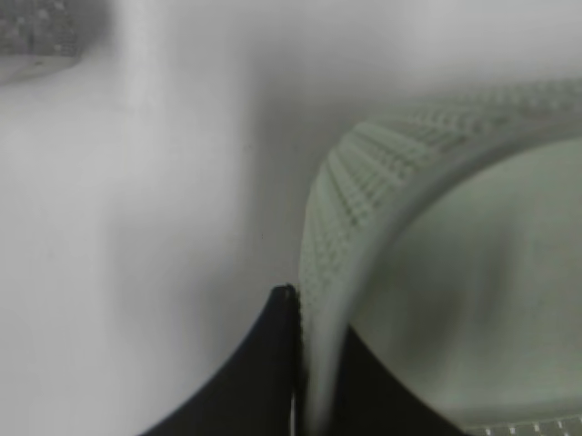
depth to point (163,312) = 0.178 metres
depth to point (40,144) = 0.152 metres
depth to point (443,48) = 0.159 metres
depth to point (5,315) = 0.169 metres
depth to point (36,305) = 0.170 metres
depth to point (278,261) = 0.177 metres
